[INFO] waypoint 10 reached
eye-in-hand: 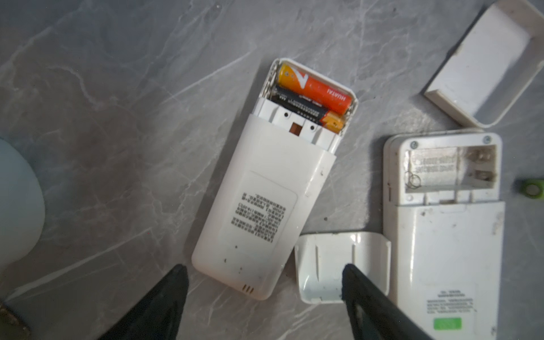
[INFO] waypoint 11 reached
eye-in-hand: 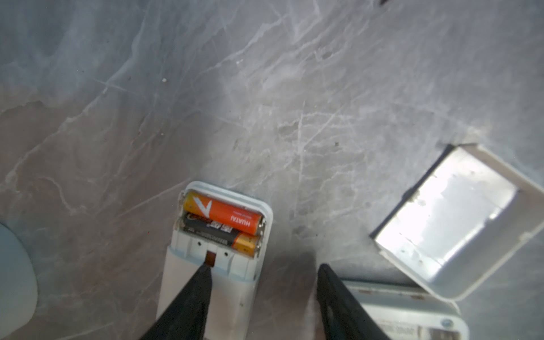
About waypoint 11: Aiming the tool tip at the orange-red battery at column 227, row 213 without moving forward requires 0.8 inches left and 0.9 inches up.
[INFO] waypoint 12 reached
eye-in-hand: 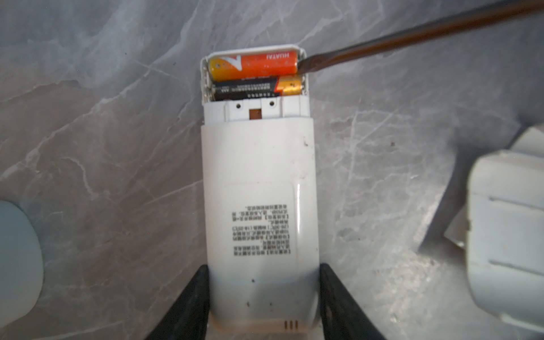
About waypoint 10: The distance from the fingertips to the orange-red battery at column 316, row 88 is 3.8 inches.
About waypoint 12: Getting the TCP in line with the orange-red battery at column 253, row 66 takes 0.2 inches left and 3.4 inches up.
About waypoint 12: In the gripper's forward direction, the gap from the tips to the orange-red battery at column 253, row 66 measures 1.5 inches.
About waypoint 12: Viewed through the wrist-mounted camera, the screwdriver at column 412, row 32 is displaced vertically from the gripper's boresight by 3.9 inches up.
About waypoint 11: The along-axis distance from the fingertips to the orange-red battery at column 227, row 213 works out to 0.7 inches.
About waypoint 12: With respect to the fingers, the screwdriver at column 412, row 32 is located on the right.
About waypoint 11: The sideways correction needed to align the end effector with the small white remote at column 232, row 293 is 0.6 inches left.
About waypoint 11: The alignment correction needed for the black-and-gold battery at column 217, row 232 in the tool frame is 0.9 inches left and 0.5 inches up.
